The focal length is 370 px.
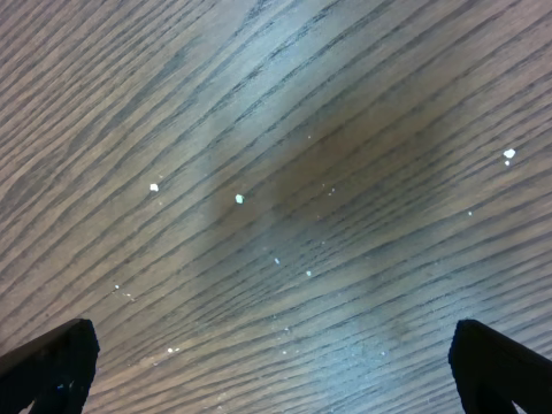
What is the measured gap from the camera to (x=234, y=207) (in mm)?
179

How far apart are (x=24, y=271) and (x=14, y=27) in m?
0.127

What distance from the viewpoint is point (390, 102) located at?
0.518 ft

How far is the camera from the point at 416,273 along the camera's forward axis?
178mm

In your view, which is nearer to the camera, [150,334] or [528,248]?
[528,248]

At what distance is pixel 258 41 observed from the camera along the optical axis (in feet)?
0.516

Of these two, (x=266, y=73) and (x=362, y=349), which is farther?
(x=362, y=349)

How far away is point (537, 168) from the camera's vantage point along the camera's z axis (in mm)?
159

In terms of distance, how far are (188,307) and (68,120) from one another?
0.112 meters

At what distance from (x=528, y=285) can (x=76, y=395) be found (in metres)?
0.185

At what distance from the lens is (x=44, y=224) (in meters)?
0.195

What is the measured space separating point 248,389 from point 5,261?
6.09 inches

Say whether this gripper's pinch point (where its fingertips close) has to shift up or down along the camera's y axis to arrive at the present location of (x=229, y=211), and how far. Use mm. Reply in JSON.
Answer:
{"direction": "up", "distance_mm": 33}

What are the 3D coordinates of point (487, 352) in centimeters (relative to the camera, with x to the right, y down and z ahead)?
(4.5, 3.1, 8.0)

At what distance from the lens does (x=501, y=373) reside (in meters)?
0.075

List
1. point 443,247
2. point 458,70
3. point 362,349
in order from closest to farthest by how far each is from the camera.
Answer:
point 458,70
point 443,247
point 362,349

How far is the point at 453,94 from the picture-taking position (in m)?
0.154

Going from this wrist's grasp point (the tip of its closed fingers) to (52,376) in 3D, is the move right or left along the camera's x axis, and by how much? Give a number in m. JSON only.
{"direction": "left", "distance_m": 0.045}

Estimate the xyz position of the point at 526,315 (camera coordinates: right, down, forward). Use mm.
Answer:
(118, 51, 178)

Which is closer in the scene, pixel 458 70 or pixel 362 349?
pixel 458 70

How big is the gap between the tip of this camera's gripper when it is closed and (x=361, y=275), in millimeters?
97

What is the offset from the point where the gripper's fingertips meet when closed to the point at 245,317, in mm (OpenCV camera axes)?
(-14, 24, 101)

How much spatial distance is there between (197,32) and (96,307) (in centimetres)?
15.5

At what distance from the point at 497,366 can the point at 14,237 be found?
0.225 m

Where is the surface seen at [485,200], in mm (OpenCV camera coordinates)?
(92, -3, 165)

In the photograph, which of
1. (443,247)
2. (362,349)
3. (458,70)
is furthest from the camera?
(362,349)

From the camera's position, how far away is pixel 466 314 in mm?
181
